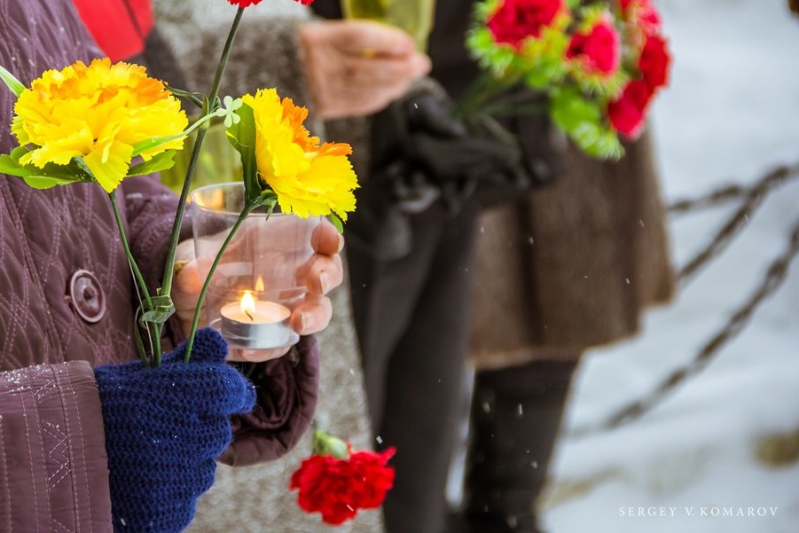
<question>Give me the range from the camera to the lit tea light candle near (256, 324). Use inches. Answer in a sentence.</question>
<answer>Along the camera's viewing axis, the lit tea light candle near (256, 324) is 34.4 in out.</answer>
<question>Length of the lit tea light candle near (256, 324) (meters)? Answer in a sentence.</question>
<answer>The physical length of the lit tea light candle near (256, 324) comes to roughly 0.040 m.</answer>
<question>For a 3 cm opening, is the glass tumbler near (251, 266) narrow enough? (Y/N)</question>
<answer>N</answer>
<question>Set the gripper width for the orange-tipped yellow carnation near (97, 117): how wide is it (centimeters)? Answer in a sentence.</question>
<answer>The real-world width of the orange-tipped yellow carnation near (97, 117) is close to 7.6 cm.</answer>
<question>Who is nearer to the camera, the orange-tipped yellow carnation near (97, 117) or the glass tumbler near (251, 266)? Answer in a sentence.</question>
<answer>From the camera's viewpoint, the closer of the orange-tipped yellow carnation near (97, 117) and the glass tumbler near (251, 266) is the orange-tipped yellow carnation.</answer>
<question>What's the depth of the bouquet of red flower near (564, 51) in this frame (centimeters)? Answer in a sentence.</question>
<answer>From the lens, the bouquet of red flower near (564, 51) is about 157.9 cm away.</answer>
